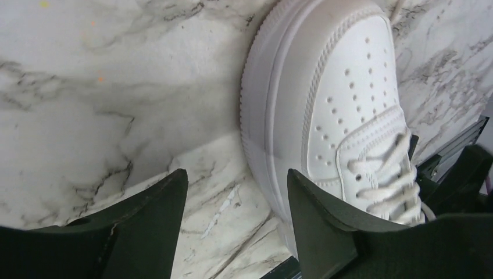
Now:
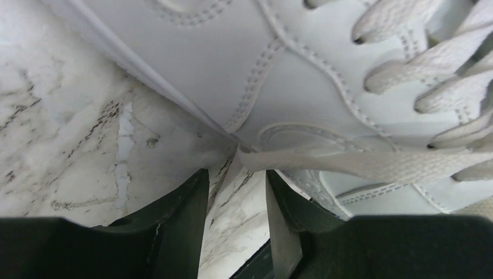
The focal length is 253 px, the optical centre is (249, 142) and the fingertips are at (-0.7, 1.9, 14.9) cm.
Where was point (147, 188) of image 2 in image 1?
[219, 230]
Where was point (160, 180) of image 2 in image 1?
[226, 227]
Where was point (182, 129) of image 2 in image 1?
[251, 201]
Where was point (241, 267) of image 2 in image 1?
out of view
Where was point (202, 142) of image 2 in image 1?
[255, 210]
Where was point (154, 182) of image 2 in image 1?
[223, 228]
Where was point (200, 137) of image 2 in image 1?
[256, 207]
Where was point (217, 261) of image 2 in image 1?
out of view
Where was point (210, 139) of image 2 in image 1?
[259, 209]
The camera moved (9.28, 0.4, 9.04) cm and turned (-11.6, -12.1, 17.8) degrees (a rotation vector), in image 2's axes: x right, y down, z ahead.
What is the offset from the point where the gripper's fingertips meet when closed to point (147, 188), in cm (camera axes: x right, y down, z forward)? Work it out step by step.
In image 1: (219, 230)
Lens distortion: small
With the camera's turn undone = (219, 230) rotated by (11.6, 12.1, -17.8) degrees = (292, 173)
Shift in x = 292 − 147 = 145 px
Pixels from centre = 292 − 249 = 43 px
Depth = (focal length × move right − pixels from centre × move ahead) / shift = (253 × 9.28 − 43 × 9.04) / 145 = (2347.84 − 388.72) / 145 = 1959.12 / 145 = 13.5 cm
Right of the camera = (x − centre x) × depth / focal length = (147 − 249) × 13.5 / 253 = -5.4 cm
Down from the camera = (y − centre y) × depth / focal length = (188 − 142) × 13.5 / 253 = 2.5 cm
From the fingertips = (right, down, depth) − fingertips = (-5.4, 2.5, 13.5) − (-0.7, 1.9, 14.9) = (-4.7, 0.6, -1.4) cm
Would the fingertips close on that exact spot? maybe
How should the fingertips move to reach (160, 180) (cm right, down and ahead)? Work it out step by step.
In image 1: (226, 227)
Lens distortion: small
With the camera's turn undone = (226, 227) rotated by (11.6, 12.1, -17.8) degrees = (297, 169)
Shift in x = 297 − 160 = 137 px
Pixels from centre = 297 − 249 = 48 px
Depth = (focal length × move right − pixels from centre × move ahead) / shift = (253 × 9.28 − 48 × 9.04) / 137 = (2347.84 − 433.92) / 137 = 1913.92 / 137 = 14.0 cm
Right of the camera = (x − centre x) × depth / focal length = (160 − 249) × 14.0 / 253 = -4.9 cm
Down from the camera = (y − centre y) × depth / focal length = (180 − 142) × 14.0 / 253 = 2.1 cm
From the fingertips = (right, down, depth) − fingertips = (-4.9, 2.1, 14.0) − (-0.7, 1.9, 14.9) = (-4.2, 0.2, -0.9) cm
Would the fingertips close on that exact spot? maybe
